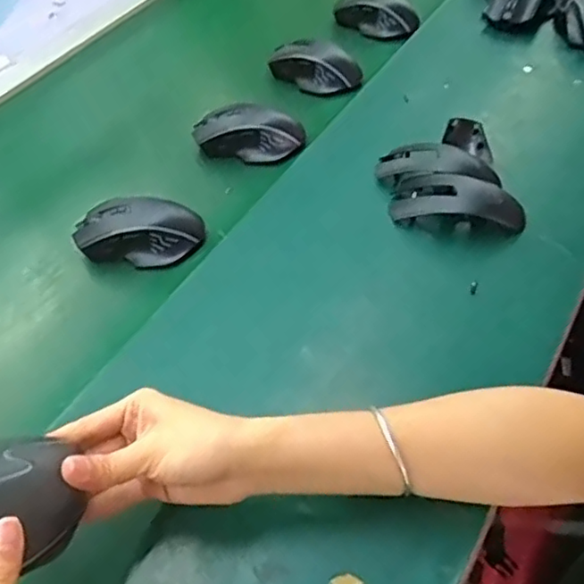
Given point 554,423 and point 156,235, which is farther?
point 156,235

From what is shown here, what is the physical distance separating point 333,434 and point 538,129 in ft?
1.460

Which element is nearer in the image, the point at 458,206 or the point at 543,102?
the point at 458,206

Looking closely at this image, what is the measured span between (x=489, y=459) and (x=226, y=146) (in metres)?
0.428

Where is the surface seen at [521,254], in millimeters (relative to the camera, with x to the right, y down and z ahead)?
(201, -32, 545)

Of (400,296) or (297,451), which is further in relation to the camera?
(400,296)

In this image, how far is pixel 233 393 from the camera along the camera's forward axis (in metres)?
0.485

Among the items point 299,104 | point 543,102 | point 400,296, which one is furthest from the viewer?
point 299,104

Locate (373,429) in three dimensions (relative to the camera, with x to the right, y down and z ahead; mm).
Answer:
(50, 84, 379)

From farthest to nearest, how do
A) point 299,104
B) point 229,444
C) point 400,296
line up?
1. point 299,104
2. point 400,296
3. point 229,444

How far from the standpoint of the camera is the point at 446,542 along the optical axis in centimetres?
38.9

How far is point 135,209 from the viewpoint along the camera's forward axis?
565mm

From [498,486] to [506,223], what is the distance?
25.3cm

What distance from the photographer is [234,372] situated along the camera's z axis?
48.8 centimetres

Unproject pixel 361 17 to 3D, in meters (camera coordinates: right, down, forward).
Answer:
(0.094, -0.374, 0.848)

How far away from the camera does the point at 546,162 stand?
2.104ft

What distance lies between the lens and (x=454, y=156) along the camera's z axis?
1.940 ft

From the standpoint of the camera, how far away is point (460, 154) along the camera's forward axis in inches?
23.38

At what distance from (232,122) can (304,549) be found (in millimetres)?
432

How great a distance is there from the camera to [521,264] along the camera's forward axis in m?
0.545

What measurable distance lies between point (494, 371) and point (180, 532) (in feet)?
0.930

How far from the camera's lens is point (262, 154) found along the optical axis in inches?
26.01

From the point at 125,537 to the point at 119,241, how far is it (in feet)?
0.861
